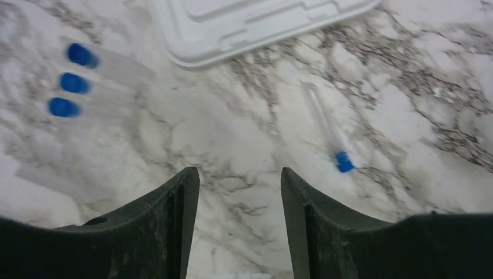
(1) Which way in the image should the white lid be dragged so it ends up nearer the small blue cap at (345, 165), left or right?
Solution: Right.
(2) As a shutter curtain closes across the frame starting from the left, which is hidden last, the small blue cap at (345, 165) or the white lid?
Solution: The small blue cap.
